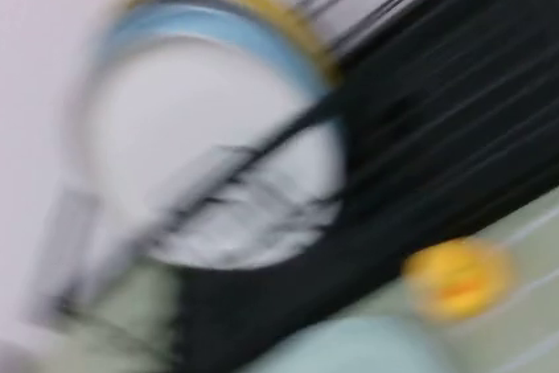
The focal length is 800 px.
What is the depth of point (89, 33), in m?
0.71
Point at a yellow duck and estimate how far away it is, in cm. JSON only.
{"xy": [459, 278], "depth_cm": 43.4}
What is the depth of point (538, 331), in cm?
41.8
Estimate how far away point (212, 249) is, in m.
0.61
